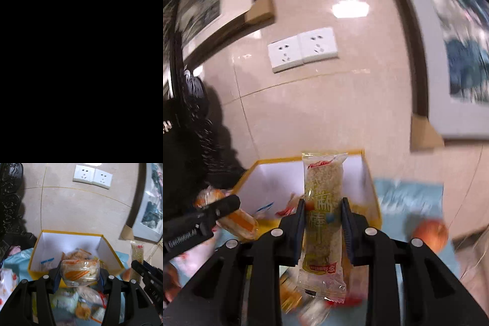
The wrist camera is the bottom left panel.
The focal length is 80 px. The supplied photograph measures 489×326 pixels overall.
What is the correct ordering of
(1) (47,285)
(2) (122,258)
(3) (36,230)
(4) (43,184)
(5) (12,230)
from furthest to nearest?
(2) (122,258), (3) (36,230), (5) (12,230), (4) (43,184), (1) (47,285)

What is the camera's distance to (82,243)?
0.421 metres

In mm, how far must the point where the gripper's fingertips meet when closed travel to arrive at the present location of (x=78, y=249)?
313

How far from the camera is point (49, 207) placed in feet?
0.996

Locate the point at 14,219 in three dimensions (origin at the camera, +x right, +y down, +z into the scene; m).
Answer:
(-0.286, -0.107, 0.222)

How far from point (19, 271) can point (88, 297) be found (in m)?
0.304

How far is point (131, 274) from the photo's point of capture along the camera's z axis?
0.142m

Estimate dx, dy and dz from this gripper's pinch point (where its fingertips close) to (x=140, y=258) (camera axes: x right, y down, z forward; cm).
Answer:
(13.7, -0.1, 0.1)

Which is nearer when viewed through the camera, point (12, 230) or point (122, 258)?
point (12, 230)

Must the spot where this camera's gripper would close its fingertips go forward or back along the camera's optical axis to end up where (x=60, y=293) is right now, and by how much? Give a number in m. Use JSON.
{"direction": "forward", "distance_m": 0.091}

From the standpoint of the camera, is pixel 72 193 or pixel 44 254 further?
pixel 44 254

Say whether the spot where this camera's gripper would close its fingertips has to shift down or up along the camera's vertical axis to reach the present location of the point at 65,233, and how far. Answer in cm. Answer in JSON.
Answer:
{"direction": "up", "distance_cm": 8.4}

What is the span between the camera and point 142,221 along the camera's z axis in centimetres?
36.8

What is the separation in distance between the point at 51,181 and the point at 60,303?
0.465 meters

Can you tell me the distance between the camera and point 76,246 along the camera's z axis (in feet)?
1.404

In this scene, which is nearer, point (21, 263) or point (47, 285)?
point (47, 285)

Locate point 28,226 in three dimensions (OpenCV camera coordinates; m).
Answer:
(-0.285, -0.096, 0.335)

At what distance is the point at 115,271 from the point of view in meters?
0.235

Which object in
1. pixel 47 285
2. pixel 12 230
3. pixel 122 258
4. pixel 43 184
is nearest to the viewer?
pixel 47 285

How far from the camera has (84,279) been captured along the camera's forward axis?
88mm

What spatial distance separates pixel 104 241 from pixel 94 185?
27.9cm

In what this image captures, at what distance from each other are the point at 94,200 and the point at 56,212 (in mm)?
185

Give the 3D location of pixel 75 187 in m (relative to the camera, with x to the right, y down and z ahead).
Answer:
(-0.021, -0.244, 0.263)

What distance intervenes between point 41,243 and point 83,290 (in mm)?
275

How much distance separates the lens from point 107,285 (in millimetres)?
69

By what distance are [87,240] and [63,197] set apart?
0.824 ft

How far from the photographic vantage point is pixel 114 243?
490 millimetres
